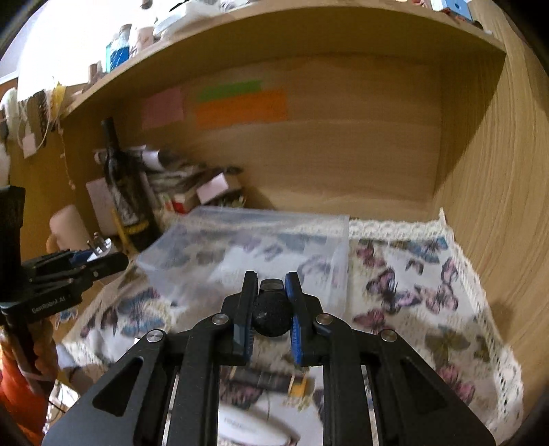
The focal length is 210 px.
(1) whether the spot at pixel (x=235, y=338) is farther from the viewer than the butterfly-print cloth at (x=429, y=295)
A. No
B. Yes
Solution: A. No
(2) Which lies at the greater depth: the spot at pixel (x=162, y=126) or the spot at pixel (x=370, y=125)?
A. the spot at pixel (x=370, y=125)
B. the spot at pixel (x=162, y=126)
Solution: B. the spot at pixel (x=162, y=126)
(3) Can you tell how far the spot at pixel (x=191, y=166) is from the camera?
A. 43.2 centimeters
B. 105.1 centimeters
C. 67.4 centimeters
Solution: A. 43.2 centimeters
